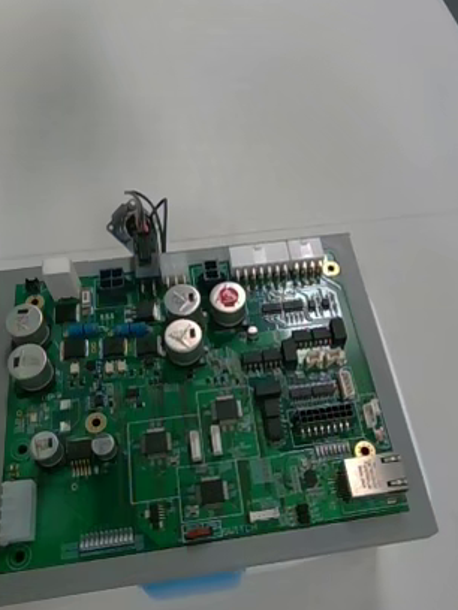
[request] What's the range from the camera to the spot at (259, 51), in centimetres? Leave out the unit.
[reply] 66.7
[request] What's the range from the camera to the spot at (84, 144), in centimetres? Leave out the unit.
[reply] 57.9
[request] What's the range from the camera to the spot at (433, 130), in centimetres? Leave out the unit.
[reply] 60.0
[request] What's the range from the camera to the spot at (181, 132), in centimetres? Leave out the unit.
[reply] 59.1
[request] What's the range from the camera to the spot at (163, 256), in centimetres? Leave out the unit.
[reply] 31.0
